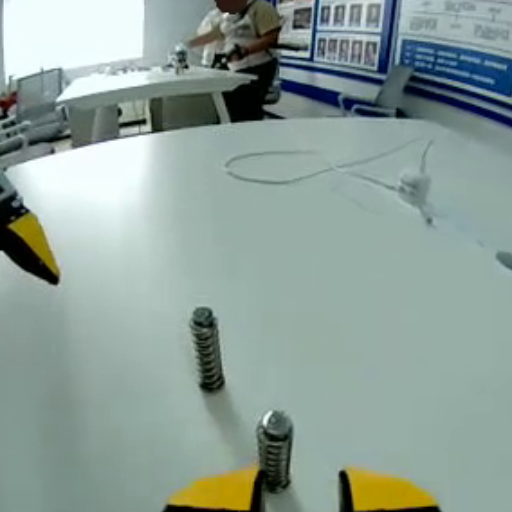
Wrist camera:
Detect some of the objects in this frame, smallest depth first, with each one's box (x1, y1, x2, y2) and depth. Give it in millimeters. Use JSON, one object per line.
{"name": "metal spring", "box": [258, 409, 294, 492], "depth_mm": 144}
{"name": "metal spring", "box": [189, 306, 225, 391], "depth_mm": 194}
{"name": "white desk", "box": [58, 69, 252, 142], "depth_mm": 1694}

